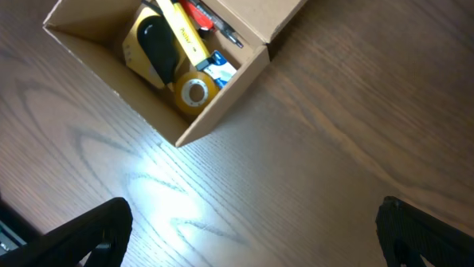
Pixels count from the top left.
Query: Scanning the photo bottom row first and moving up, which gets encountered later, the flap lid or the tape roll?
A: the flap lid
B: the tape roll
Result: A
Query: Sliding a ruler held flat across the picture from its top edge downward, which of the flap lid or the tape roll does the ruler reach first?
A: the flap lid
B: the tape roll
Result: A
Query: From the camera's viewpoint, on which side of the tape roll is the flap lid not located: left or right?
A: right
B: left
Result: B
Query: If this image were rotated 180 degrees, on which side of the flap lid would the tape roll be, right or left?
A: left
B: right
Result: B
